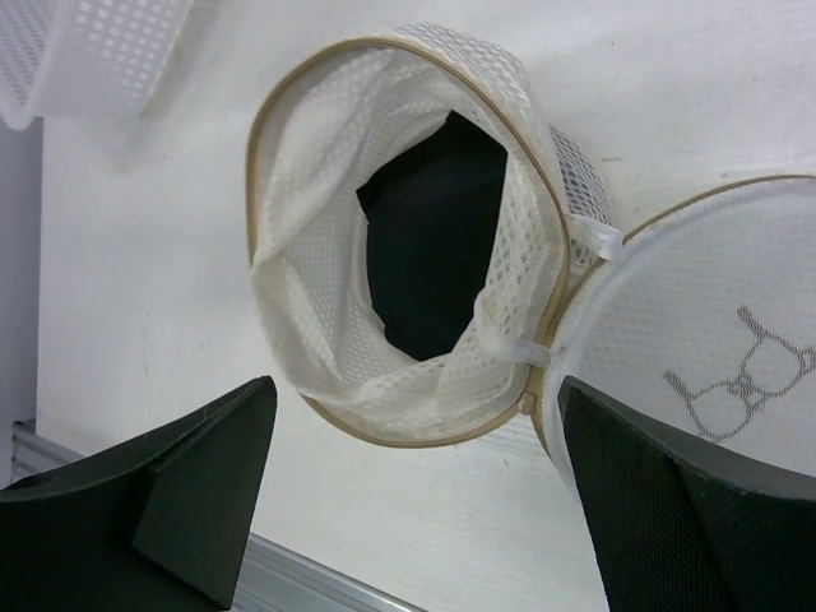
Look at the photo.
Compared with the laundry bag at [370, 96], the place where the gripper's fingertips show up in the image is lower.
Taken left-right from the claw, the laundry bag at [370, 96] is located 0.020 metres to the left.
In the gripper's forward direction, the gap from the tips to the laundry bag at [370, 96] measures 0.128 metres.
